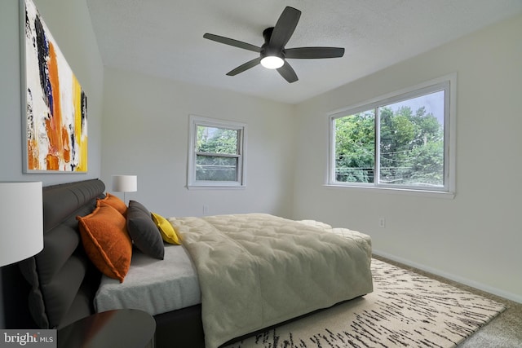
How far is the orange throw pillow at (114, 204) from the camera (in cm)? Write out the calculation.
Opposite edges: (98, 199), (126, 210)
True span ≈ 25.2 cm
Apparent span = √((126 - 98)² + (210 - 199)²) = 30 px
Focal length ≈ 240 px
Depth = focal length · true span / apparent span = 240 · 25.2 / 30 = 201.6 cm
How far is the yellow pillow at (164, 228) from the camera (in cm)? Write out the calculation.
Opposite edges: (156, 213), (174, 244)
True span ≈ 28.4 cm
Apparent span = √((174 - 156)² + (244 - 213)²) = 36 px
Depth = focal length · true span / apparent span = 240 · 28.4 / 36 = 189.3 cm
